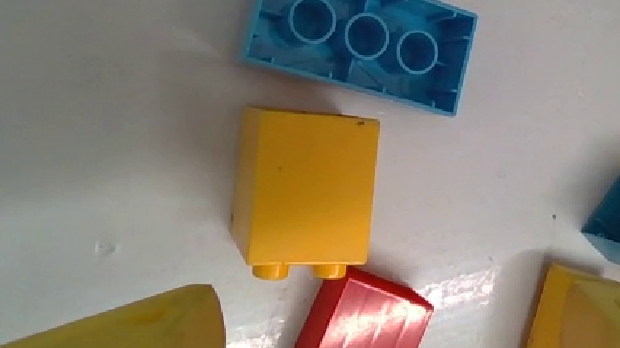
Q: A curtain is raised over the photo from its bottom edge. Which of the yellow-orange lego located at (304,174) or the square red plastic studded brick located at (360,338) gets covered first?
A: The square red plastic studded brick
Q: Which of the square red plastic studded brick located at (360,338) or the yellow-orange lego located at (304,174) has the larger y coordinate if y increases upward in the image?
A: The yellow-orange lego
